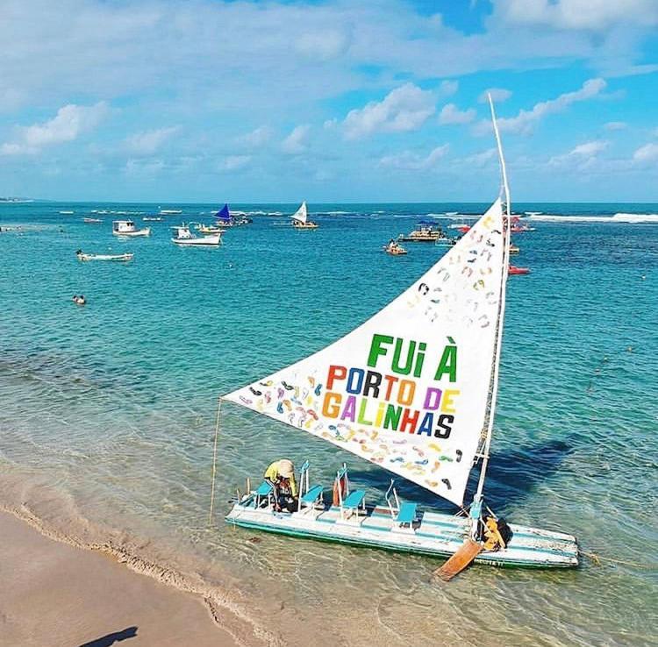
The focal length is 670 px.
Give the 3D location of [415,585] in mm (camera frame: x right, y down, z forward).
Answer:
(1976, 5989, 15406)

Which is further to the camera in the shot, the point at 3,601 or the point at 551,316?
the point at 551,316

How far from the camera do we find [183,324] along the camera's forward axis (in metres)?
43.2

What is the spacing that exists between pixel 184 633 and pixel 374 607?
407cm

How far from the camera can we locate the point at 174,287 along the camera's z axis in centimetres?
6191

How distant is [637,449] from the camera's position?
76.9ft

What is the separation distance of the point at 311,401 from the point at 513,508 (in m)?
7.22

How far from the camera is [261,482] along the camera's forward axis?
20.9 metres

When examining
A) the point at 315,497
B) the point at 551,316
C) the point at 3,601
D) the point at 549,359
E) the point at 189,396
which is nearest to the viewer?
the point at 3,601

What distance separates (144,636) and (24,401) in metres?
17.4

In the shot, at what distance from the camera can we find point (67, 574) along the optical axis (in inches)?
614

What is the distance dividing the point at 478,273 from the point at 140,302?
1651 inches

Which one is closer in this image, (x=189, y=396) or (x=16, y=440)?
(x=16, y=440)

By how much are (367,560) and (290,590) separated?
2096mm

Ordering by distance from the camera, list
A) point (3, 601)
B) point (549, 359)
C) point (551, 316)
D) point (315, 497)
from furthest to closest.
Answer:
point (551, 316)
point (549, 359)
point (315, 497)
point (3, 601)

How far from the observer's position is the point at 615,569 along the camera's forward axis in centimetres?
1630

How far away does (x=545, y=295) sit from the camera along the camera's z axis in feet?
189

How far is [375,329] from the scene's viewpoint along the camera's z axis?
629 inches

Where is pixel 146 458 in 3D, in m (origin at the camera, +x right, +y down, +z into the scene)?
(-6.11, 4.53, 22.52)

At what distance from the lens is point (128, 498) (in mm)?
19719

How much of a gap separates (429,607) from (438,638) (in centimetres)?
98

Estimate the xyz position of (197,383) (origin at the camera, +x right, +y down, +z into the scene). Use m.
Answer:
(-5.91, 2.71, 30.36)
